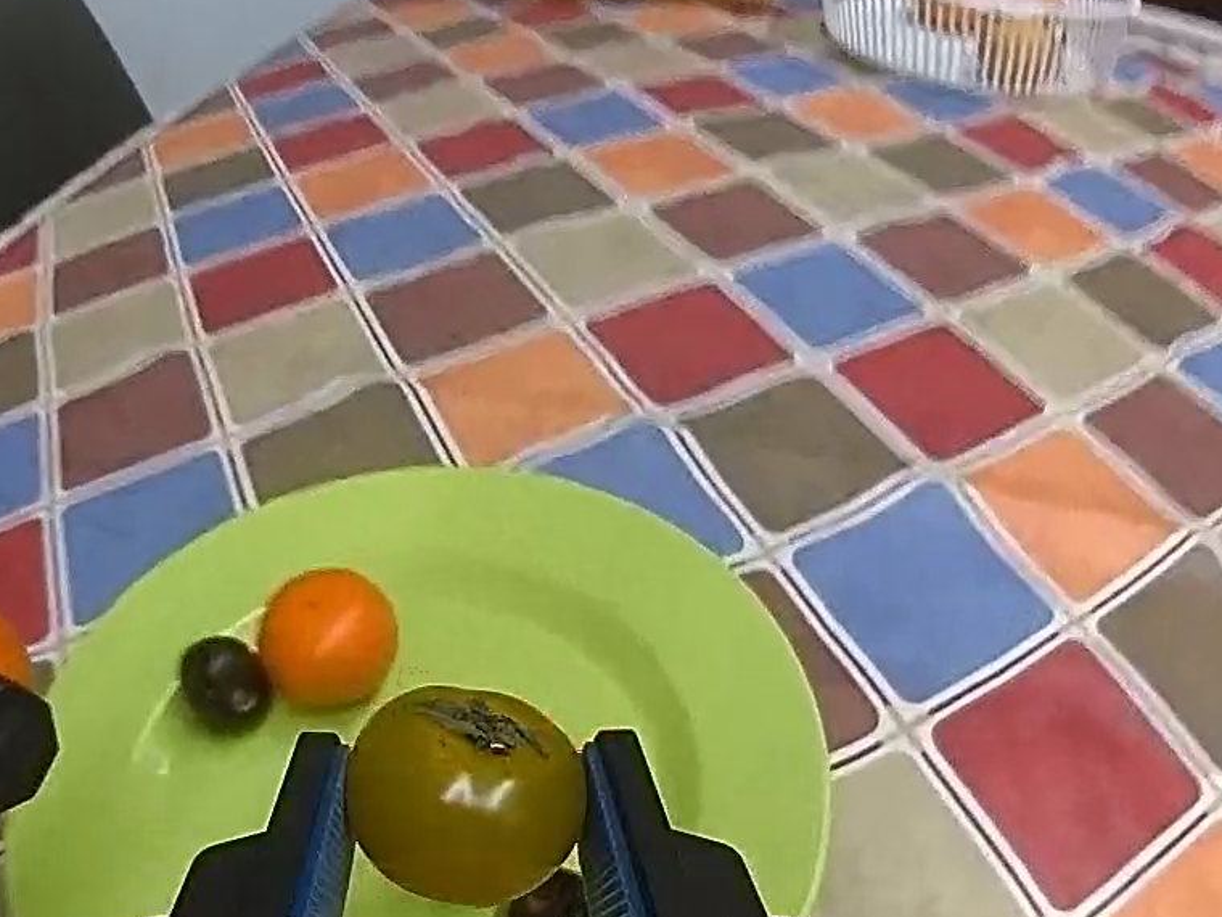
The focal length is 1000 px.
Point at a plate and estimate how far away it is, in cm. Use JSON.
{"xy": [661, 608], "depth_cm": 27.8}
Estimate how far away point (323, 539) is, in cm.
31.4
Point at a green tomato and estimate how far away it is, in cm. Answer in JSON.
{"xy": [468, 818], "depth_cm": 10.8}
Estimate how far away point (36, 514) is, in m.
0.368
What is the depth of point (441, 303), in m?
0.437
